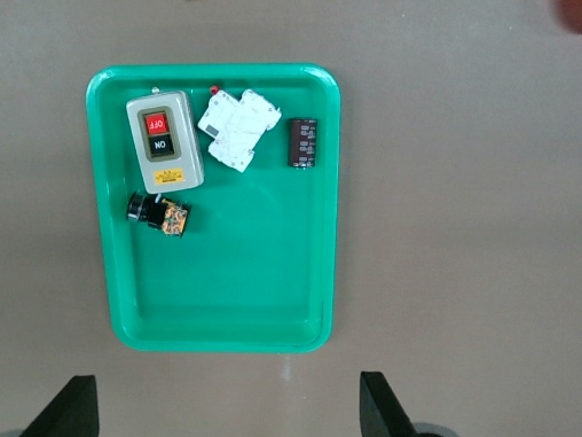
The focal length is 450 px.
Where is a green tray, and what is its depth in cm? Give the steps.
Pixel: (244, 283)
Endpoints: (213, 64), (213, 350)
Span in pixels = 350 − 64 = 286 px
Physical span ≈ 33.1 cm
Depth = focal length × physical span / span in pixels = 450 × 33.1 / 286 = 52.1 cm
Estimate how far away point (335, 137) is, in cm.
46.1
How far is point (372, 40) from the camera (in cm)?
45.9
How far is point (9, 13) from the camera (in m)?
0.462
